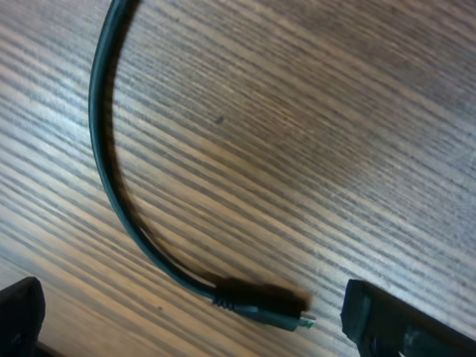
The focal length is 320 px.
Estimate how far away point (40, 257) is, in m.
0.185
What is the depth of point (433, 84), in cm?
8.9
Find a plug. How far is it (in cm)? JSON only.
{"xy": [268, 303], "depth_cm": 14.3}
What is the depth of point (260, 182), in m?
0.120
